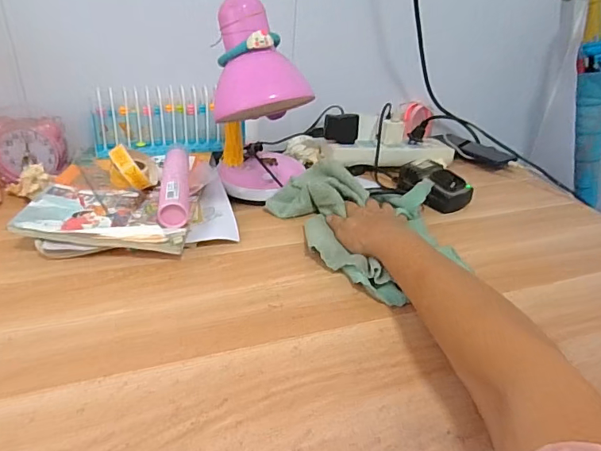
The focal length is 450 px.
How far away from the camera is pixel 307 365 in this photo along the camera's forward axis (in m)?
0.396

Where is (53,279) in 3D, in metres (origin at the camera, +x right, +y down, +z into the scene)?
(-0.263, 0.057, 0.475)

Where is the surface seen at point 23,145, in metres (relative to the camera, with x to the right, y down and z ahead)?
(-0.388, -0.112, 0.623)

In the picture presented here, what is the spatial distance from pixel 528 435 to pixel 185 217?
39.4 cm

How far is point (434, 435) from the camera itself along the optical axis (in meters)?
0.345

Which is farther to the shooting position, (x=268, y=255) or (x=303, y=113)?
(x=303, y=113)

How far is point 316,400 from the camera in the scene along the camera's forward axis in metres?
0.364

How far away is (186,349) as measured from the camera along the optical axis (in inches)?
15.75

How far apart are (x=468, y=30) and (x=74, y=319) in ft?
3.740

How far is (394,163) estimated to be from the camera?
0.742 metres

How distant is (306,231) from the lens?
56.4cm

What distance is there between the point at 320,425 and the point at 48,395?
8.49 inches

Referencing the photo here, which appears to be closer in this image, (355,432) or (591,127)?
(355,432)

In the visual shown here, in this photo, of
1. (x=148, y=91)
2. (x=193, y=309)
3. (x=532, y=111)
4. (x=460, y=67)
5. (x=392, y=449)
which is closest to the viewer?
(x=392, y=449)

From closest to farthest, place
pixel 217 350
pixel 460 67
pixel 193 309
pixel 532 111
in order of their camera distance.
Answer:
pixel 217 350 → pixel 193 309 → pixel 532 111 → pixel 460 67

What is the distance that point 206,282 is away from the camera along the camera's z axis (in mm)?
477

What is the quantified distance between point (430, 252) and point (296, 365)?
0.560 feet

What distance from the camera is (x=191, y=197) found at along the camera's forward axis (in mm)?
587

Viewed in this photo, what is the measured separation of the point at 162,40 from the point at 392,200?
405 millimetres

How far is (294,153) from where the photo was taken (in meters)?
0.746

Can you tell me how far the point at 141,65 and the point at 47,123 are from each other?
155mm

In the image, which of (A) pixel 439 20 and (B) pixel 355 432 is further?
(A) pixel 439 20

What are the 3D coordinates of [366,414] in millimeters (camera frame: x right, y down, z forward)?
(53, 151, 356)
